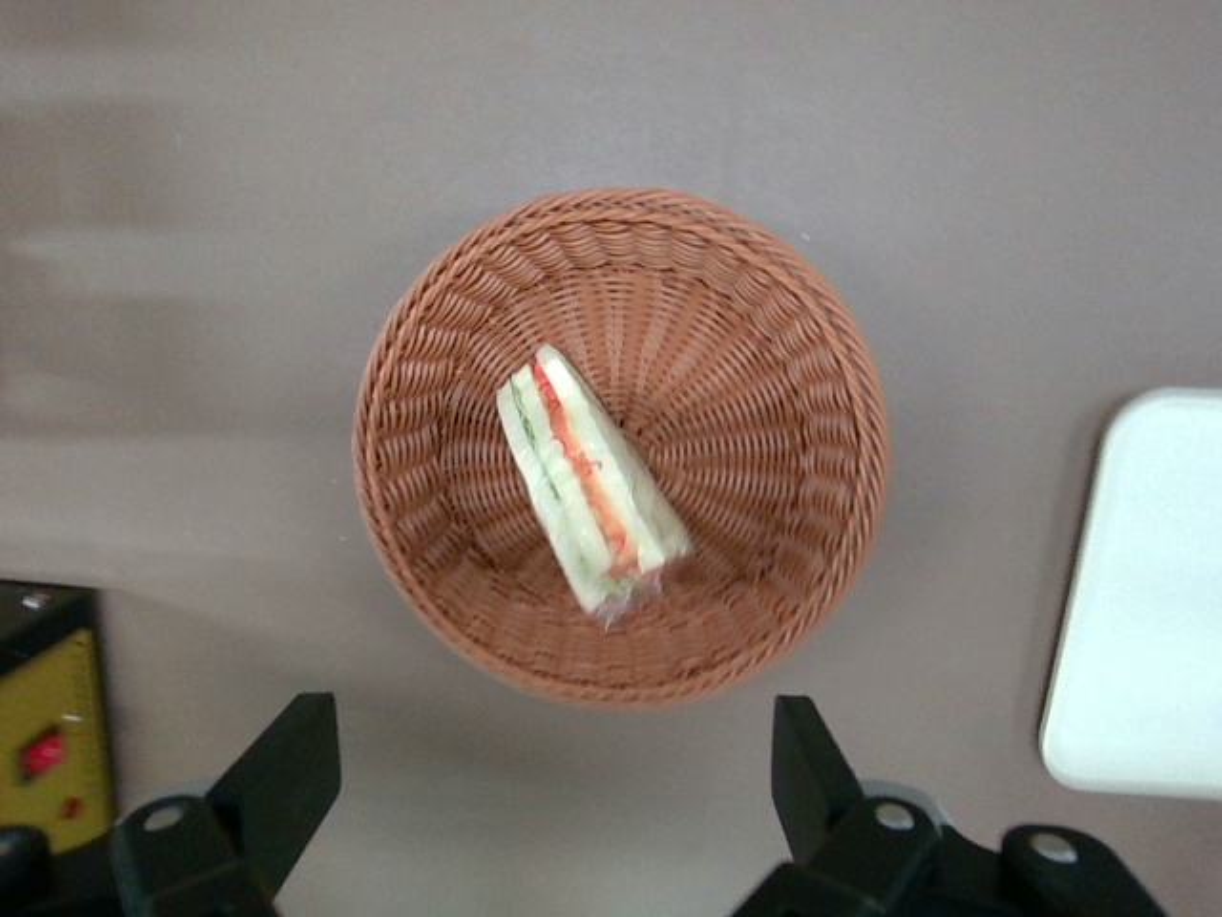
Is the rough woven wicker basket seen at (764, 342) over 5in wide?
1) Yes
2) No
1) Yes
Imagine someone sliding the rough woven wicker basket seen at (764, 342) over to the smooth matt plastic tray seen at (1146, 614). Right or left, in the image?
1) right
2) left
1) right
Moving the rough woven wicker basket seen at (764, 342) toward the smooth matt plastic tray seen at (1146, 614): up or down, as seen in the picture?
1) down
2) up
1) down
